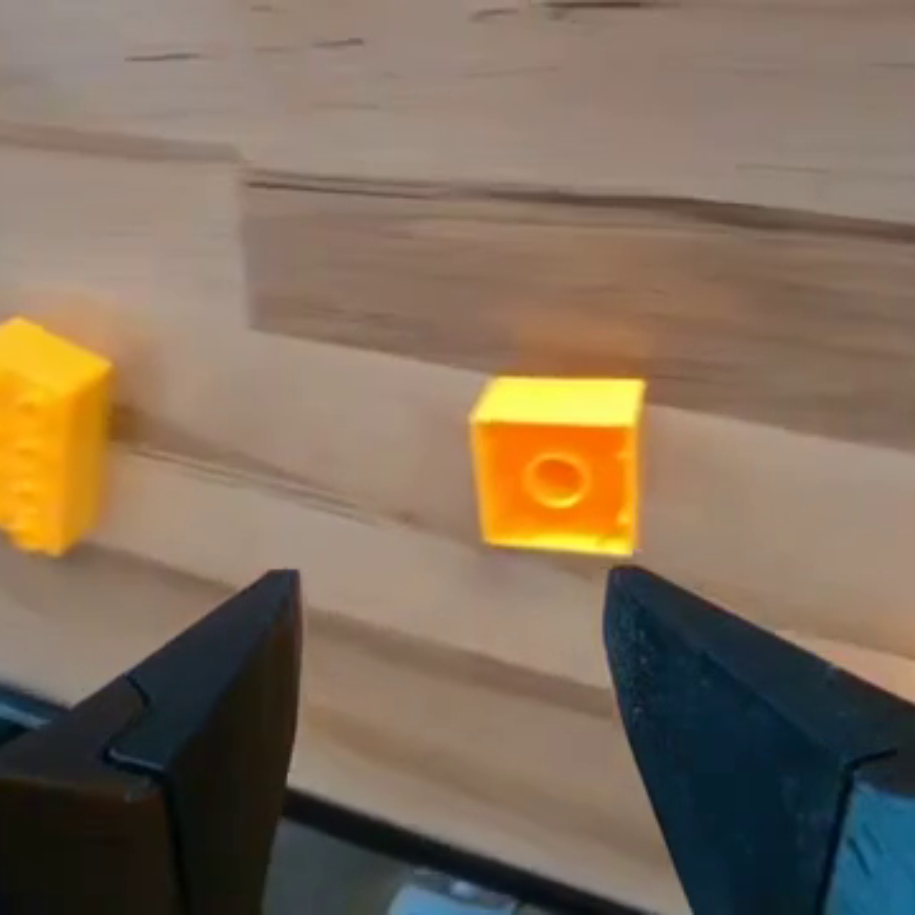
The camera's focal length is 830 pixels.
If a hand at the photo's centre retreats from the yellow rectangular brick seen at (34, 433), does it go right or left?
A) right
B) left
Answer: A
Is it accurate to tell a viewer of this photo that the small square orange single-stud brick seen at (560, 463) sits on the right side of the yellow rectangular brick seen at (34, 433)?
A) yes
B) no
Answer: A
